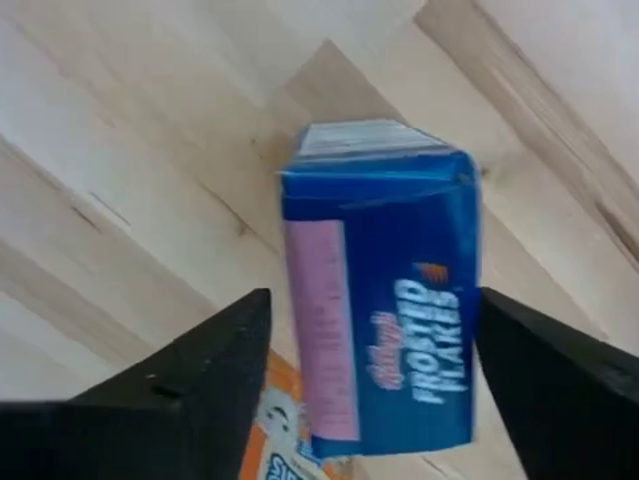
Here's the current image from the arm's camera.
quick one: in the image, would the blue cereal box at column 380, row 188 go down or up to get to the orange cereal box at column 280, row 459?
Down
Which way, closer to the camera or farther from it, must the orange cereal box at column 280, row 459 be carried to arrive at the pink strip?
Closer
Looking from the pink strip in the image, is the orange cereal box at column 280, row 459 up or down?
Down
